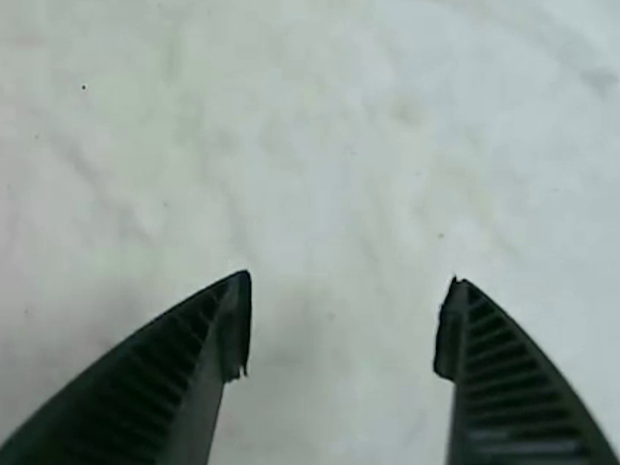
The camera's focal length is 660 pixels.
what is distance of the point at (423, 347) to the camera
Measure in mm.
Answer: 177 mm
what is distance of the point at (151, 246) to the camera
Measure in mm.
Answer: 182 mm
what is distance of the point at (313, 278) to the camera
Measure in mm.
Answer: 182 mm
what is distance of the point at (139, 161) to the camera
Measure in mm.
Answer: 188 mm
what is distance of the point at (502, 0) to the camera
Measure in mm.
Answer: 204 mm
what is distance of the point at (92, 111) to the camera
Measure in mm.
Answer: 190 mm
